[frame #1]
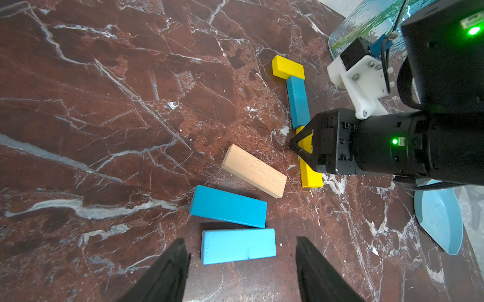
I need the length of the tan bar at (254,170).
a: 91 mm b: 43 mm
a
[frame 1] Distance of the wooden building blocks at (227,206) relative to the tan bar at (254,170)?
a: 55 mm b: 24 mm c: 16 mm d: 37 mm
a
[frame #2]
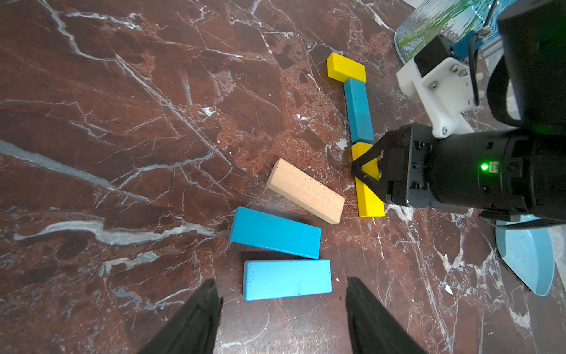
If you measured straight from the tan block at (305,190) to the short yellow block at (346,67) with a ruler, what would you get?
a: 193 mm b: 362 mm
a
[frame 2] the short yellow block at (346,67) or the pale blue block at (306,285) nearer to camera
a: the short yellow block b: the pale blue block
b
